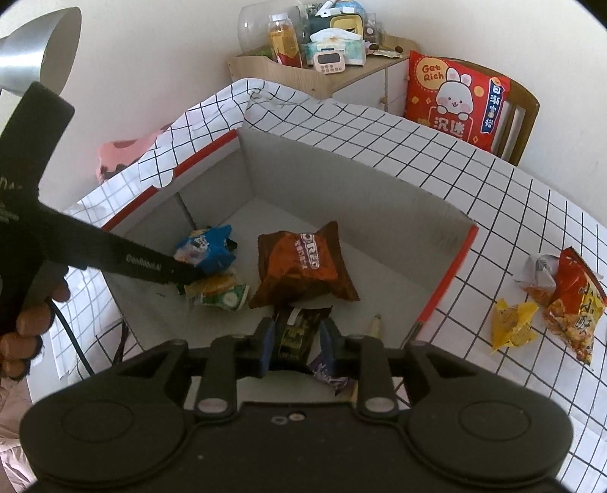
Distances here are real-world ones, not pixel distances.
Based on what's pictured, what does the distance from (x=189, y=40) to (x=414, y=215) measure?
71.6 centimetres

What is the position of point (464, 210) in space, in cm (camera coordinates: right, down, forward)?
(21.6, -6.2, 32.0)

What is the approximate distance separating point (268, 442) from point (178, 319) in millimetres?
265

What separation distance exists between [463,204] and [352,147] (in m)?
0.199

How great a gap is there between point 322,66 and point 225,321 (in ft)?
2.089

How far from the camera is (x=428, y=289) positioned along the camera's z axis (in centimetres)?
25.8

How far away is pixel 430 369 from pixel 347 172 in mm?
205

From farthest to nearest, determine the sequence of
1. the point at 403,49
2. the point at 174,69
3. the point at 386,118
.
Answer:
the point at 403,49
the point at 174,69
the point at 386,118

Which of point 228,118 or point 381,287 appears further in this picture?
point 228,118

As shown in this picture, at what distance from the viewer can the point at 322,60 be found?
1.888ft

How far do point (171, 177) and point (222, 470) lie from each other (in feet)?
0.970

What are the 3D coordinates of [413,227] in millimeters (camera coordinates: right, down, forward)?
(98, -26, 226)

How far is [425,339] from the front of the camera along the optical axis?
0.237 meters

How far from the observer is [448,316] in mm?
245

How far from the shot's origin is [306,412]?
5.6cm

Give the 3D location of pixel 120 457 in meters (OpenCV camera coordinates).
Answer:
(-0.033, 0.037, 0.034)

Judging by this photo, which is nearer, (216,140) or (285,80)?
(216,140)

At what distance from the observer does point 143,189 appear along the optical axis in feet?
1.433

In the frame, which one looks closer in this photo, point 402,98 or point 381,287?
point 381,287

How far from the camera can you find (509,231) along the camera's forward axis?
29.0 centimetres

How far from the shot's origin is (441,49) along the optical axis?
2.328 feet

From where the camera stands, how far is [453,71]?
0.658 meters

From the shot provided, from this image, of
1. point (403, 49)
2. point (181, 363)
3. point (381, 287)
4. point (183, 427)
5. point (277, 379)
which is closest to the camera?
point (183, 427)
